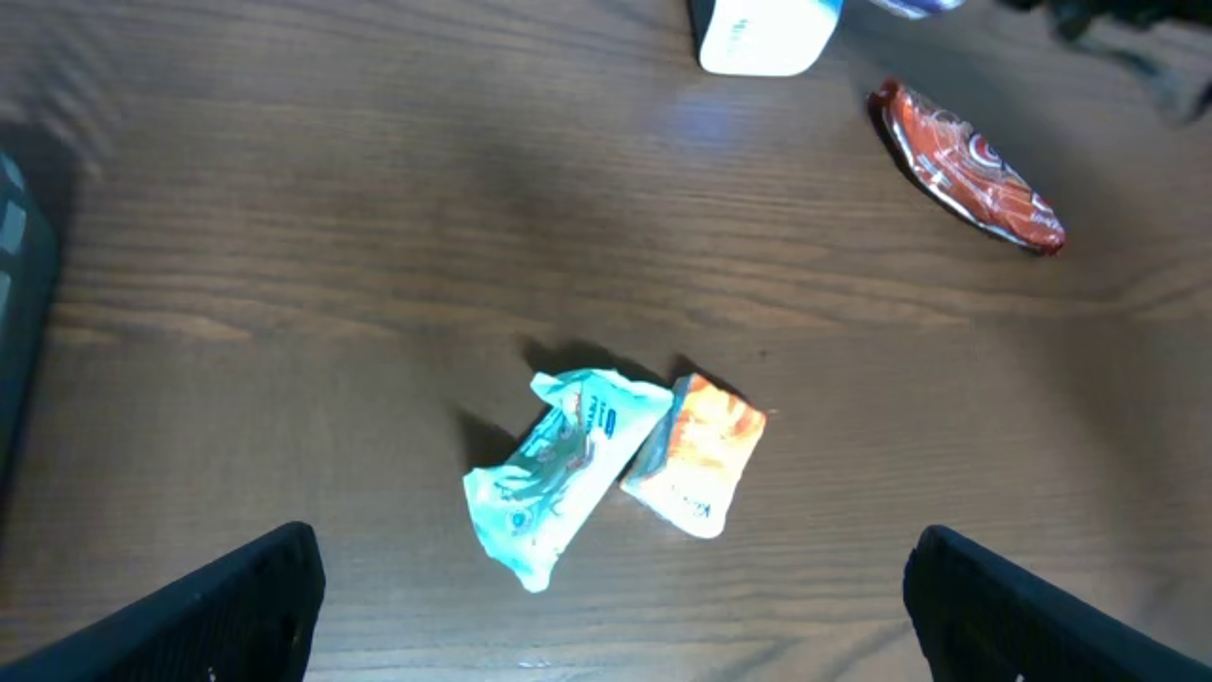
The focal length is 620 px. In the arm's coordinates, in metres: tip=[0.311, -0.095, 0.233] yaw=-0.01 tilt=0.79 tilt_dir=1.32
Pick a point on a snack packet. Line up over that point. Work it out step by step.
Snack packet: at (684, 476)
Where the gripper would land: (505, 540)
Offset right in the picture ≈ 0.090 m
Offset up in the picture ≈ 0.032 m
Picture right, in the arm's axes = (cos(yaw), sin(yaw)) = (cos(-0.01), sin(-0.01)) = (1.000, -0.010)
Picture up, in the arm's axes = (-sin(yaw), cos(yaw)) = (0.010, 1.000)
Move = offset right × picture right + offset up × picture up = 0.090 × (1.000, -0.010) + 0.032 × (0.010, 1.000) = (0.090, 0.031) m
Target = tip + move = (0.311, -0.095) + (0.090, 0.031) = (0.401, -0.064) m
Distance to move = √(0.090² + 0.031²) = 0.095 m
Lined up to begin with (within 0.02 m)? 0.095 ≥ 0.02, so no
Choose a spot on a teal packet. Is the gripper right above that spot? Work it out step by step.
Teal packet: at (533, 495)
Where the gripper would land: (505, 540)
Offset right in the picture ≈ 0.012 m
Offset up in the picture ≈ 0.021 m
Picture right, in the arm's axes = (cos(yaw), sin(yaw)) = (cos(-0.01), sin(-0.01)) = (1.000, -0.010)
Picture up, in the arm's axes = (-sin(yaw), cos(yaw)) = (0.010, 1.000)
Move = offset right × picture right + offset up × picture up = 0.012 × (1.000, -0.010) + 0.021 × (0.010, 1.000) = (0.012, 0.021) m
Target = tip + move = (0.311, -0.095) + (0.012, 0.021) = (0.323, -0.074) m
Distance to move = √(0.012² + 0.021²) = 0.024 m
Lined up (within 0.02 m)? 0.024 ≥ 0.02, so no
